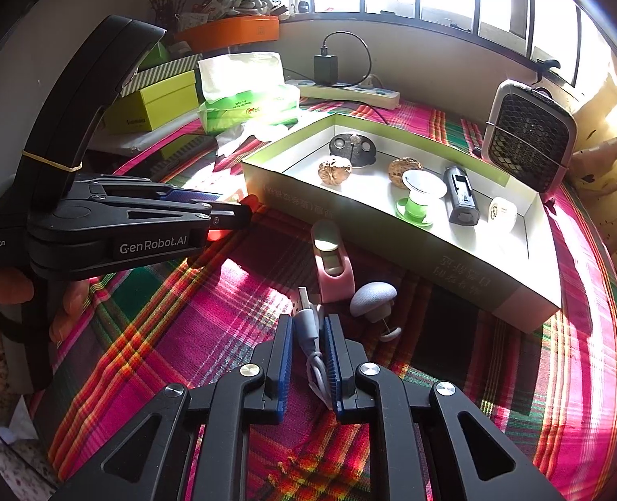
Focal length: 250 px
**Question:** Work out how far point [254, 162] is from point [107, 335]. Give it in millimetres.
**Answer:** 169

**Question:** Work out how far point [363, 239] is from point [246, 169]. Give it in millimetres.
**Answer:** 100

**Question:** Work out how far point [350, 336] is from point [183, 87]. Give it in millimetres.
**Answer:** 565

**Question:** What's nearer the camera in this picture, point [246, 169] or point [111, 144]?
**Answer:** point [246, 169]

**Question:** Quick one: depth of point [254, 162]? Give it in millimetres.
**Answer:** 184

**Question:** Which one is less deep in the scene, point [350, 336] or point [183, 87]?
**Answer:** point [350, 336]

